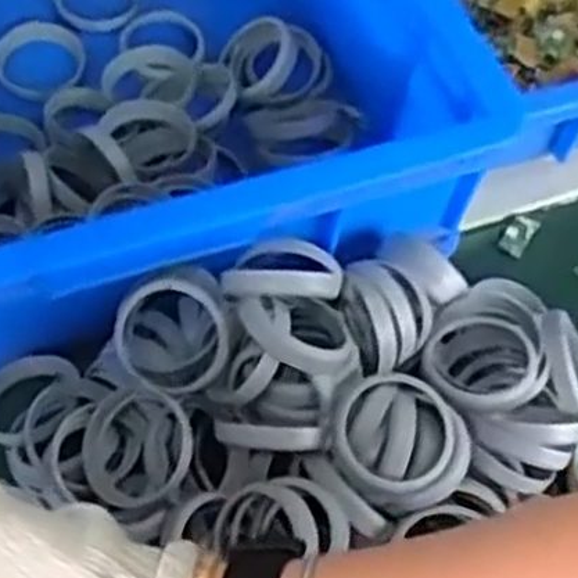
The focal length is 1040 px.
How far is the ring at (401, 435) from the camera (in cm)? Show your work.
Endpoints: (330, 444), (472, 444)
Real size ≈ 6.8 cm
Apparent size = 472 − 330 = 142 px
Distance from the camera = focal length × real size ÷ apparent size = 1040 × 6.8 ÷ 142 = 49.8 cm
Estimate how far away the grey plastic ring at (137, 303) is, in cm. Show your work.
Endpoints: (172, 273), (172, 393)
Real size ≈ 6.0 cm
Apparent size = 393 − 273 = 120 px
Distance from the camera = focal length × real size ÷ apparent size = 1040 × 6.0 ÷ 120 = 52.0 cm
